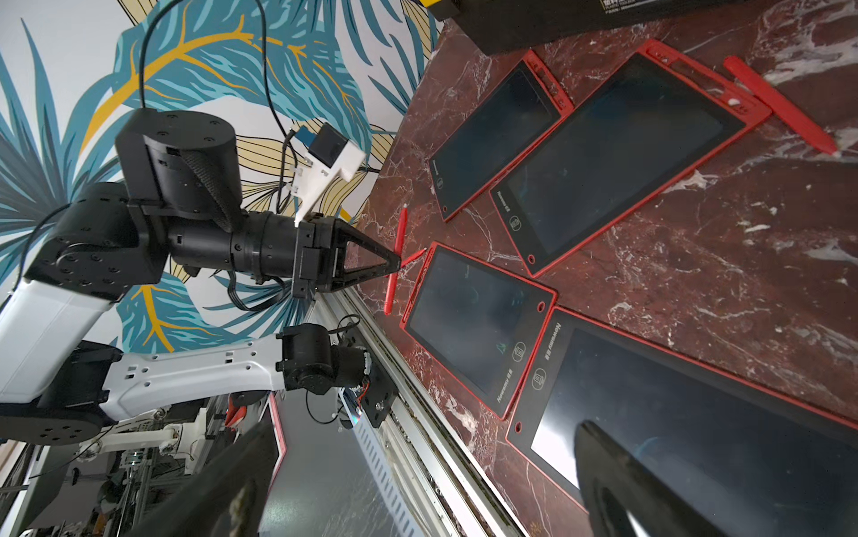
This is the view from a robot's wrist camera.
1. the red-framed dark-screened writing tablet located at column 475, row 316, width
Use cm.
roughly 14.2 centimetres
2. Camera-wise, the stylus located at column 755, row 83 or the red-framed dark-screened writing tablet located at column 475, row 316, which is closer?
the stylus
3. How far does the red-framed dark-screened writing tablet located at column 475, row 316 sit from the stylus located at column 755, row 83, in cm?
roughly 31.9 centimetres
